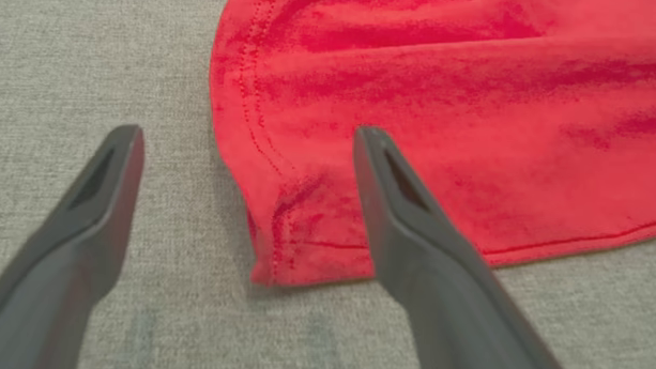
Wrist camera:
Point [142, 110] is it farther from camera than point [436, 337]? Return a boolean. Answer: true
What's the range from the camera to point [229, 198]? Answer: about 16.8 centimetres
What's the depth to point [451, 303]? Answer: about 7.5 centimetres
